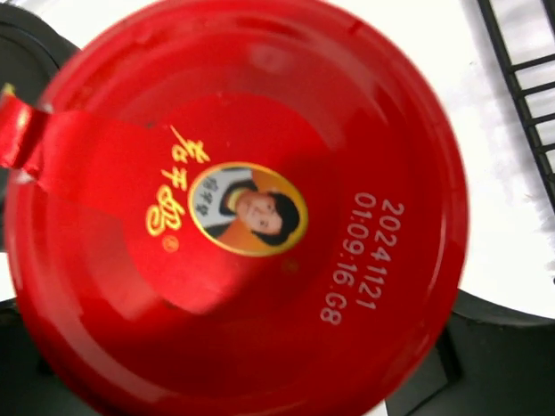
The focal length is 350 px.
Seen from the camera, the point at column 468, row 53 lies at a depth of 0.18 meters.
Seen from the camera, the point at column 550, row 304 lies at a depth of 0.16 meters.
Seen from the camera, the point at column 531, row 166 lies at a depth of 0.17 meters.
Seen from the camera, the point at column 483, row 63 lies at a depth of 0.18 meters.
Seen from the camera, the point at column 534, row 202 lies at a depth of 0.17 meters.
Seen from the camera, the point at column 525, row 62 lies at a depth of 0.17 meters.
